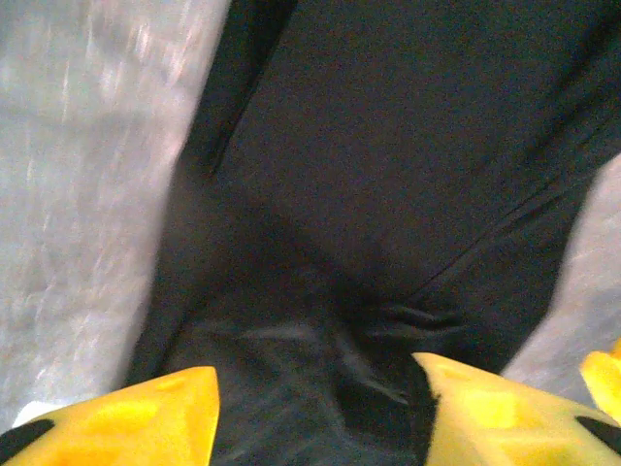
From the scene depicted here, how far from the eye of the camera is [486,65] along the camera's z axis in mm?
215

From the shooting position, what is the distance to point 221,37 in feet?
0.503

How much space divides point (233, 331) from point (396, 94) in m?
0.141

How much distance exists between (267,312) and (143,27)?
128 millimetres

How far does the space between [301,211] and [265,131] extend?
41 mm

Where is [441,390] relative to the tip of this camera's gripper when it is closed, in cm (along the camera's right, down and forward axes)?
(2.6, -0.3, -1.7)

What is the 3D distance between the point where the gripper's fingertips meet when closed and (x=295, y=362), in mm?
101

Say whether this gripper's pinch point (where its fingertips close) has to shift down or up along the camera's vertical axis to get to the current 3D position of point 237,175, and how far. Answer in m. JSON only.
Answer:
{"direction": "up", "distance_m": 0.060}

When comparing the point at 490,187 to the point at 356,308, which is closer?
the point at 356,308

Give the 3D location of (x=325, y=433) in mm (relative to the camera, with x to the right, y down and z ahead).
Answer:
(11, 109, 206)

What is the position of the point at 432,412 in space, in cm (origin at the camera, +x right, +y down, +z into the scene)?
(2.7, 3.8, 8.1)

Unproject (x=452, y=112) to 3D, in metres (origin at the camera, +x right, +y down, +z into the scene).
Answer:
(0.082, -0.068, 0.211)

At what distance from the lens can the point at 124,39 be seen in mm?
139

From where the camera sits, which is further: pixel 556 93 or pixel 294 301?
pixel 556 93

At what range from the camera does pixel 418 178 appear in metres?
0.210

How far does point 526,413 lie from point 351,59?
160 mm

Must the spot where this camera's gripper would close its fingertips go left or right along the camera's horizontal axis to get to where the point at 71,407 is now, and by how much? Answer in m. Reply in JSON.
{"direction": "left", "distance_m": 0.043}

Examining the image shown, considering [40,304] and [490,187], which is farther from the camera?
[490,187]

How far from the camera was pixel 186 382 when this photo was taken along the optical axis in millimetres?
78

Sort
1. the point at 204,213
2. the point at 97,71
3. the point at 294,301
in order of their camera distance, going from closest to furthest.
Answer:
the point at 97,71, the point at 204,213, the point at 294,301

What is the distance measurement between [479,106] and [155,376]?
22.2 cm

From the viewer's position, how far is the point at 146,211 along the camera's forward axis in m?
0.155

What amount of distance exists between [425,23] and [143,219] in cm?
16.7

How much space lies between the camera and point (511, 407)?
0.072 m

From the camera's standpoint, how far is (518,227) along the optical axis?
10.02 inches

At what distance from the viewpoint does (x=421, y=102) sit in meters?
0.201

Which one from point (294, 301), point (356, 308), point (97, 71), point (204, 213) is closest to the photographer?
point (97, 71)
